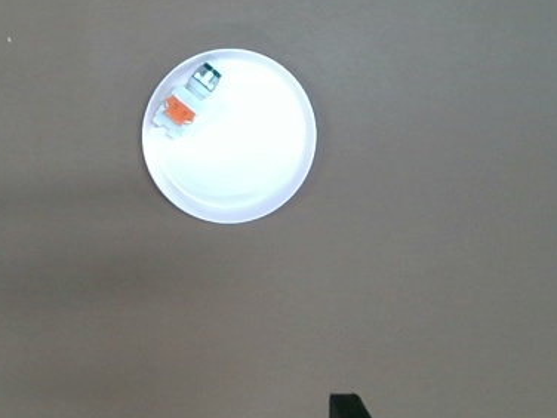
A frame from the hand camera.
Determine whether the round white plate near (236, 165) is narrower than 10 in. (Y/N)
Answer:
Y.
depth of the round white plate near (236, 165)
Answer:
It's 62.5 cm away.
